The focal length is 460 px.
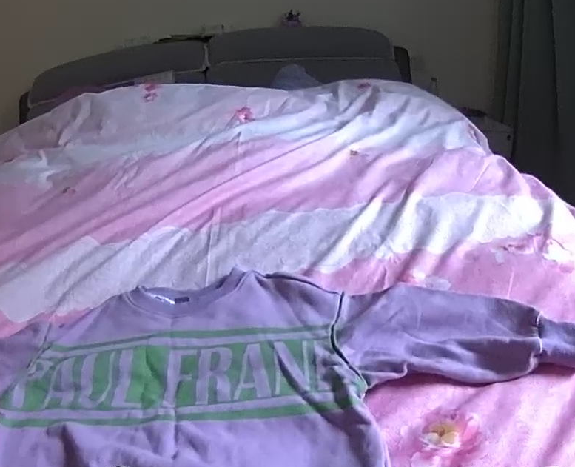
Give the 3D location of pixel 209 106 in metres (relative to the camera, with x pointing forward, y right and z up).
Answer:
(1.002, -0.177, 0.293)

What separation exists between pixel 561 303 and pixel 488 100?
229.5 cm

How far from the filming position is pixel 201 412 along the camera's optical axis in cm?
40.6

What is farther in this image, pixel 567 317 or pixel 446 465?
pixel 567 317

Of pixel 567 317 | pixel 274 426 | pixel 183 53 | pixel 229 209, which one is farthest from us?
pixel 183 53

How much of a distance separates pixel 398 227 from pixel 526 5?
1.96 metres

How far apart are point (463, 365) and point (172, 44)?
6.724ft

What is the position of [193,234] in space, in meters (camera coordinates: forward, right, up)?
(0.667, -0.138, 0.001)

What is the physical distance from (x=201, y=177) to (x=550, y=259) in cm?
57.0

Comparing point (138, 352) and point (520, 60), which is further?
point (520, 60)

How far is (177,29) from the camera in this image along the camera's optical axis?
2.14 metres

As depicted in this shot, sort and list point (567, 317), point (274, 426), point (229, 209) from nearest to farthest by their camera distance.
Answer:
1. point (274, 426)
2. point (567, 317)
3. point (229, 209)

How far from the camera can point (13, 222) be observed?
0.80 meters

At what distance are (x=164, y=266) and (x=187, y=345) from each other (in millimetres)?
176

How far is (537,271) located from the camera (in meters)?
0.51

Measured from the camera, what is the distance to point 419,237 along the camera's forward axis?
0.61 m

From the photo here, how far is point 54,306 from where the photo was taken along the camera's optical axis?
59.5 cm

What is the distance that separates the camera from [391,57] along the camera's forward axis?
2.09 m

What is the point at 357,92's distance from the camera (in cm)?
109.7

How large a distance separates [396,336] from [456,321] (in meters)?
0.07

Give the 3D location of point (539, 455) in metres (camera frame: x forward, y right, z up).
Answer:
(0.322, 0.222, -0.188)

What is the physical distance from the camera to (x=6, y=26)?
6.419 ft

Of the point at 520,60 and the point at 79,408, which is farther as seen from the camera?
the point at 520,60
